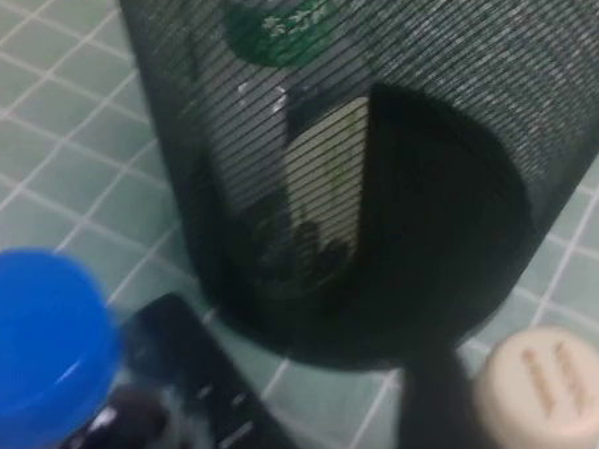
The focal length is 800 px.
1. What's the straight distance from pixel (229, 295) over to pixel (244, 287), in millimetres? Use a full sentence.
Taking depth into account, pixel (229, 295) and pixel (244, 287) are 20mm apart.
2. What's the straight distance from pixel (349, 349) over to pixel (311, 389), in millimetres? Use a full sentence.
Taking depth into account, pixel (349, 349) and pixel (311, 389) are 31mm apart.
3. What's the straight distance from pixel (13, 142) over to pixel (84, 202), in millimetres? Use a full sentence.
Taking depth into account, pixel (13, 142) and pixel (84, 202) are 75mm apart.
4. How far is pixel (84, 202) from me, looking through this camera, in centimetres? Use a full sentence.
Measured from the camera, pixel (84, 202) is 48.5cm away.
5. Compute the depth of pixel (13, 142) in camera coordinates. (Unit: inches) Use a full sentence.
From the lens, pixel (13, 142) is about 20.4in away.
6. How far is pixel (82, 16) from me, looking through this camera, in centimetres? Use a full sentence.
The range from the camera to pixel (82, 16) is 59.5cm.
